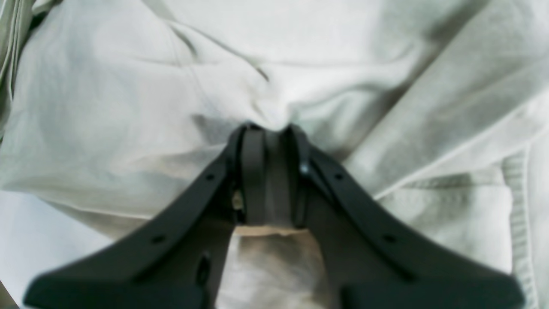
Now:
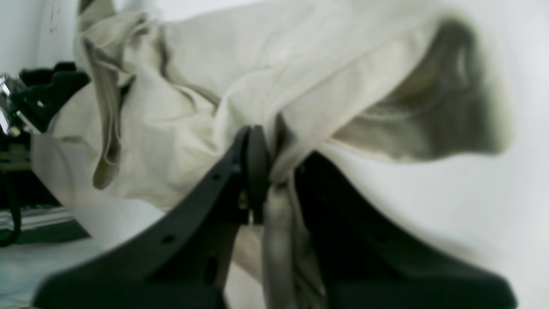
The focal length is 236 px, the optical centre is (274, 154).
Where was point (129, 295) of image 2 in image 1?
on the gripper
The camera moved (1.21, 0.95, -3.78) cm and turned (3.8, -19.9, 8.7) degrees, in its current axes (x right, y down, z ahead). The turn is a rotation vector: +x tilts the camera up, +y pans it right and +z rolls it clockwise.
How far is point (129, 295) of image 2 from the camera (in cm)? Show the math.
Same point in image 1: it moves with the camera, so can't triangulate
Estimated depth ≈ 3.9 cm
